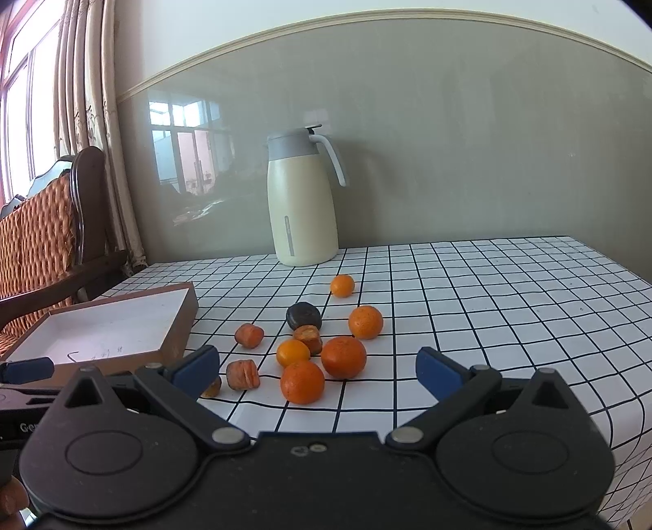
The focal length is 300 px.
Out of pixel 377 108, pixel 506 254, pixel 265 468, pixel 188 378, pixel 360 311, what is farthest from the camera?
pixel 377 108

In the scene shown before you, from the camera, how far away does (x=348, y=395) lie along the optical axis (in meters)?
0.257

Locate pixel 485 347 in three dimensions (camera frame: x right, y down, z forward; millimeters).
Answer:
(175, 75, 281)

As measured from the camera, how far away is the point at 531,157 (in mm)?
550

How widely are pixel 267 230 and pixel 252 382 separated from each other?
527mm

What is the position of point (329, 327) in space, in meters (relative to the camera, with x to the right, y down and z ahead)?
(0.013, 0.063, 0.378)

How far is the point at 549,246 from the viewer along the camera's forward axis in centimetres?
51.7

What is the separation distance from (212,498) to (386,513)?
2.9 cm

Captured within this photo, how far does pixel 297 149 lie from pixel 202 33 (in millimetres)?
526

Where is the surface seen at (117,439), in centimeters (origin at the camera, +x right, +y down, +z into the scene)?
(-4.1, 3.4, 4.6)

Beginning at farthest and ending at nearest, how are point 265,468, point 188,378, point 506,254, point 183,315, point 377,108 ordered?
1. point 377,108
2. point 506,254
3. point 183,315
4. point 188,378
5. point 265,468

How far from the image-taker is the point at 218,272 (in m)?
0.656

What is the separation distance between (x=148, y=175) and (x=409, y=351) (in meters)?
0.847

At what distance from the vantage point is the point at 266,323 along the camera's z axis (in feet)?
1.336

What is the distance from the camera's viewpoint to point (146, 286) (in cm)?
63.2

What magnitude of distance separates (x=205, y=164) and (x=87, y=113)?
1.664 feet

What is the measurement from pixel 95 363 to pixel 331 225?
490 millimetres

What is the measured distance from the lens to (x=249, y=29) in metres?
0.580

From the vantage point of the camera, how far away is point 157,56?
64.3cm

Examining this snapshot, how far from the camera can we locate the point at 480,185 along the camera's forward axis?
0.606 m

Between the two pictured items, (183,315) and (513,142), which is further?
(513,142)

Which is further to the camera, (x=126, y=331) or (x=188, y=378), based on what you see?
(x=126, y=331)

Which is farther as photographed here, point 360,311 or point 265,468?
point 360,311
